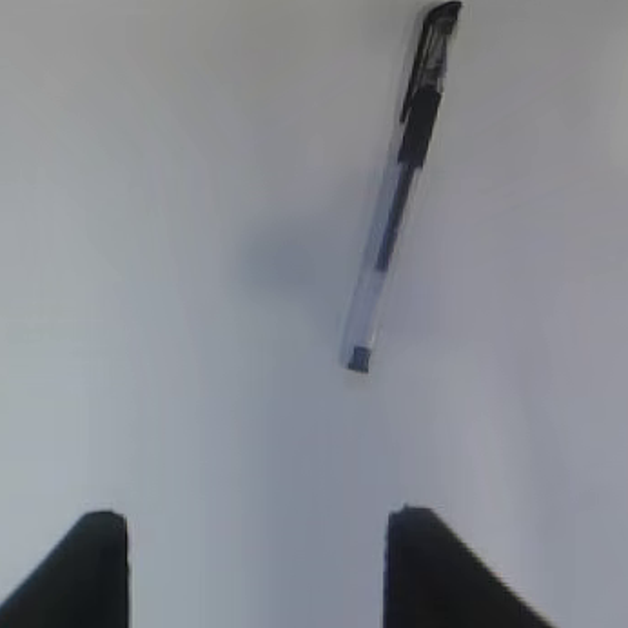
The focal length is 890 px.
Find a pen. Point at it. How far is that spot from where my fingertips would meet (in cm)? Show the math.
Where the fingertips would meet: pixel (258, 574), depth ~ 12.0 cm
Pen: pixel (425, 88), depth ~ 34.4 cm
Ahead = object depth - fingertip depth = 34.4 - 12.0 = 22.4 cm
Right of the fingertips ~ 6.8 cm
Down from the fingertips ~ -12.8 cm
Total distance = sqrt(ahead**2 + right**2 + down**2) = sqrt(22.4**2 + 6.8**2 + (-12.8)**2) = 26.7 cm
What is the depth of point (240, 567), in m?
0.32
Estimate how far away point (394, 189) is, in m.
0.35
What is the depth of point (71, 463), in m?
0.32
